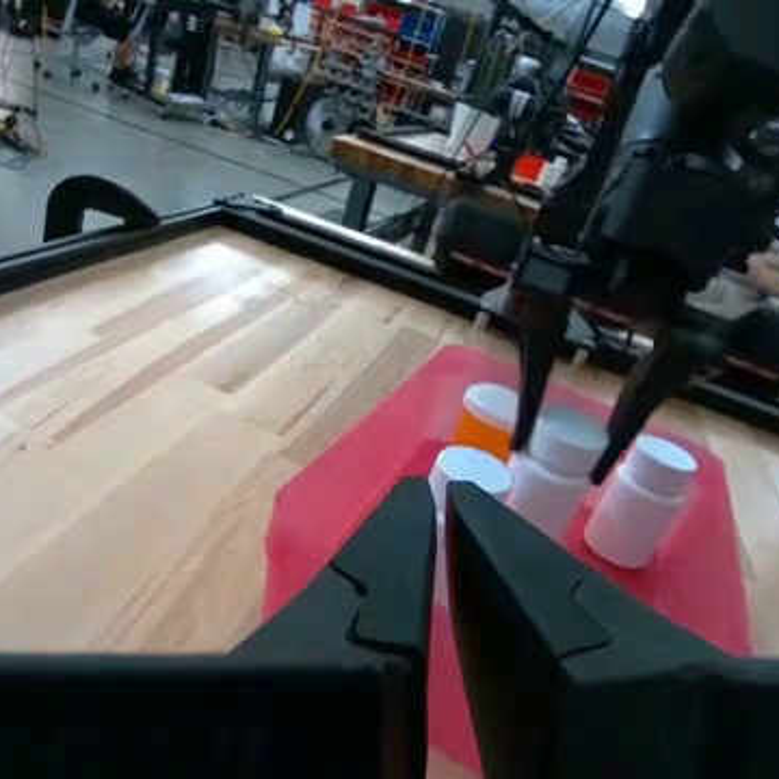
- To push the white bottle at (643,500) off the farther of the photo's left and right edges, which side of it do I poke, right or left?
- Right
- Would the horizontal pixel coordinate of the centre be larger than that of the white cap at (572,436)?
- No
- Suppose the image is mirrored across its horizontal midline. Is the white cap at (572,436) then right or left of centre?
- Right
